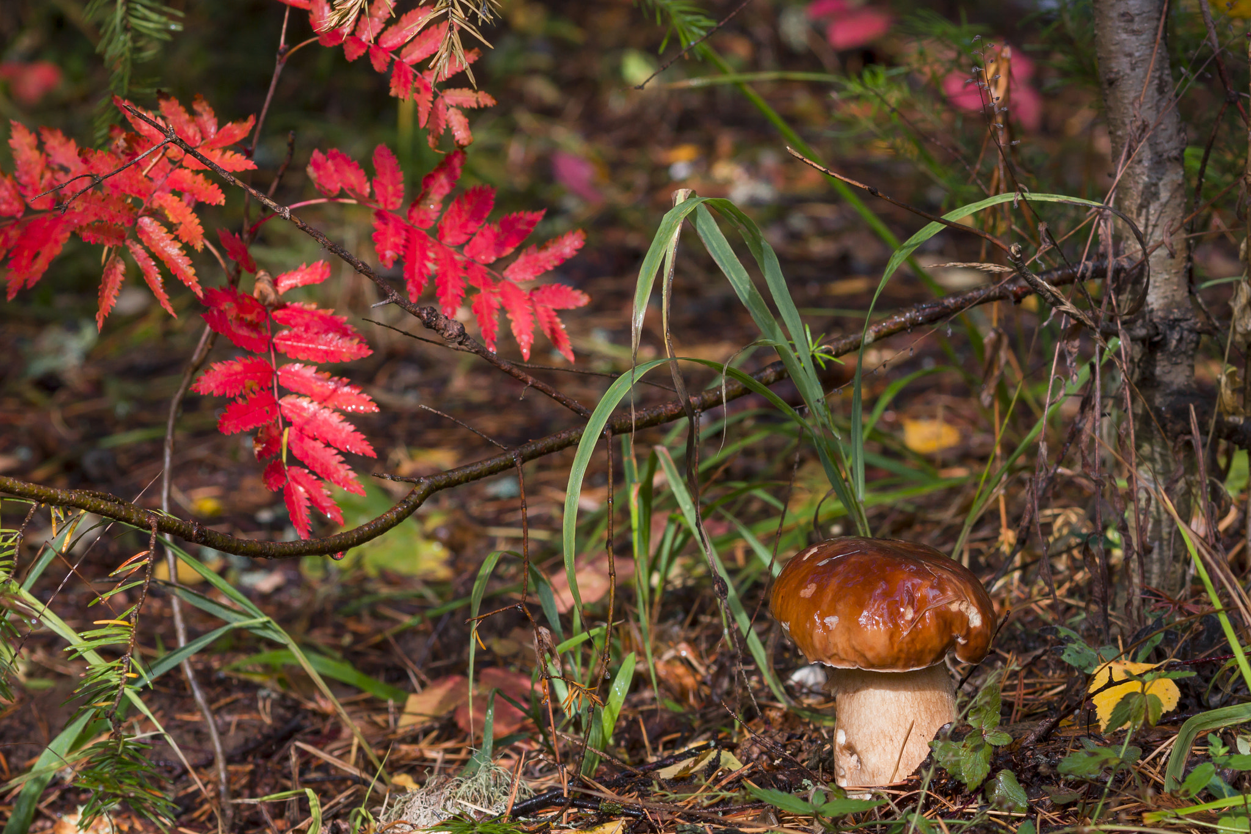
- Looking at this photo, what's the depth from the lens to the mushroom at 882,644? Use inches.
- 21.4 inches
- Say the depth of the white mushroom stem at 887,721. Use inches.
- 23.0 inches
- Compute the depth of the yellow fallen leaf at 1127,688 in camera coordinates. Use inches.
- 21.6 inches
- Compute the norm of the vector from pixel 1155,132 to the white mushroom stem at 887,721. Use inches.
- 13.4 inches
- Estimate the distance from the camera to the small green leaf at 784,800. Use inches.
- 21.4 inches
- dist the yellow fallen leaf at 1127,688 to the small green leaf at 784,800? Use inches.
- 6.6 inches
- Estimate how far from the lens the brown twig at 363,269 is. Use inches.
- 22.4 inches
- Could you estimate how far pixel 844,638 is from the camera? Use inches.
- 21.6 inches
